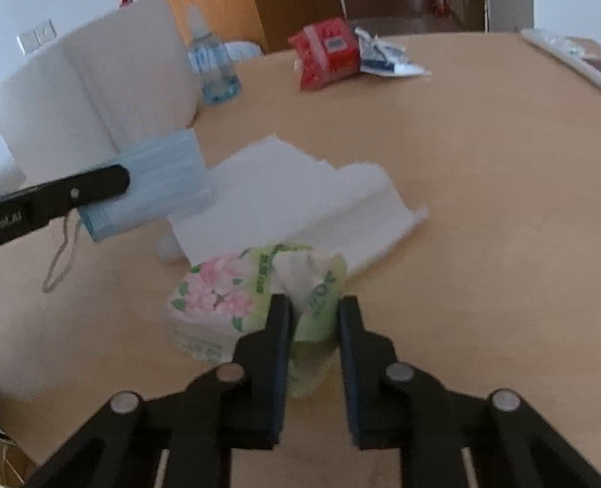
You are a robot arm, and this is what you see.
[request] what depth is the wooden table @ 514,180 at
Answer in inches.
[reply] 8 in
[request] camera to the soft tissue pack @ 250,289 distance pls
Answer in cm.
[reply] 13 cm
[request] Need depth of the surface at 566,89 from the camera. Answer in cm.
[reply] 25 cm
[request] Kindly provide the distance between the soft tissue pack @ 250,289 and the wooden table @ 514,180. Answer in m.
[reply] 0.17 m
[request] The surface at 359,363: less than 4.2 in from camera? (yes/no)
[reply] yes
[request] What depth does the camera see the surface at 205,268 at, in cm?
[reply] 15 cm
